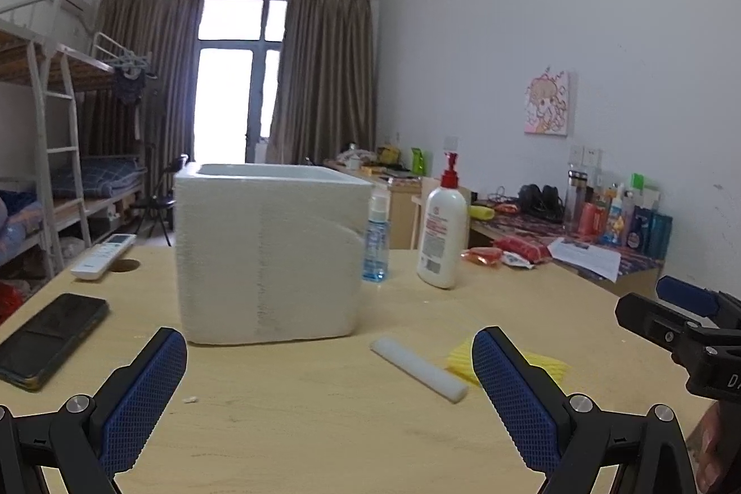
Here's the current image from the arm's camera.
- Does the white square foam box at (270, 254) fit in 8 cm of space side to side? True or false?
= false
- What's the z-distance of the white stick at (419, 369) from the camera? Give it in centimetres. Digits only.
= 28.6
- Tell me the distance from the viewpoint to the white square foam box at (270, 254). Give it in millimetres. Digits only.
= 300
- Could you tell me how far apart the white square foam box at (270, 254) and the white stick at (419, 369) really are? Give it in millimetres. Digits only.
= 169
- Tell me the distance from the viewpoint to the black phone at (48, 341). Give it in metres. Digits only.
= 0.237
